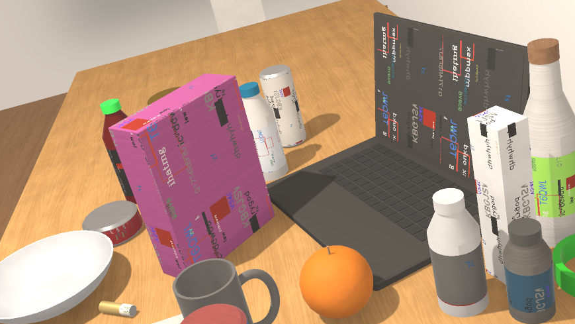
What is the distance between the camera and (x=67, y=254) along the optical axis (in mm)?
975

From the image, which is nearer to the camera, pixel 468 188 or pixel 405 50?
pixel 468 188

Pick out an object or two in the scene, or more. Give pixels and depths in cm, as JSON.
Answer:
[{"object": "bowl", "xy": [47, 277], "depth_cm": 95.7}, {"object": "laptop", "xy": [407, 145], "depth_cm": 102.1}, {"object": "bottle", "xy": [553, 145], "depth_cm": 70.9}]

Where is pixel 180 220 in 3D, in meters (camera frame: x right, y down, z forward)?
(-0.132, 0.072, 0.838)

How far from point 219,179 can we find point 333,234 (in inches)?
6.41

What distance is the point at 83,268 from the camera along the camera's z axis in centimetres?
95.4

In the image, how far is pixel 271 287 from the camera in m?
0.71

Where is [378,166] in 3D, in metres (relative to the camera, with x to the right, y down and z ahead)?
(0.134, 0.007, 1.003)

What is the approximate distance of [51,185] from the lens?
1256 millimetres

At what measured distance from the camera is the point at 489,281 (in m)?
0.74

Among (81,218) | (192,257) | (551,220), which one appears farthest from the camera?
(81,218)

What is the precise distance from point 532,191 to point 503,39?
0.61m

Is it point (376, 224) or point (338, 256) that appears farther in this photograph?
point (376, 224)

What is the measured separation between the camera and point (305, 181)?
3.332ft

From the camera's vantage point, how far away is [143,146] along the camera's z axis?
0.78 meters

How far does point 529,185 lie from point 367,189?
11.94 inches

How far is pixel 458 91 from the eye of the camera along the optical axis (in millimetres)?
882

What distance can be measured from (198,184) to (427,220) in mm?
289
